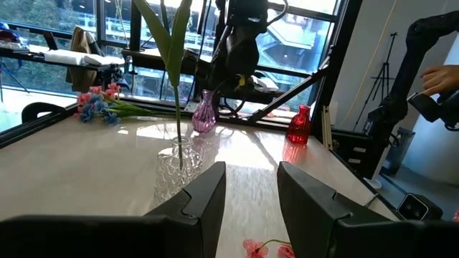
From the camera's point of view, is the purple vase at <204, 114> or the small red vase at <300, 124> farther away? small red vase
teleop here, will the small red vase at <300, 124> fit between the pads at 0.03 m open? no
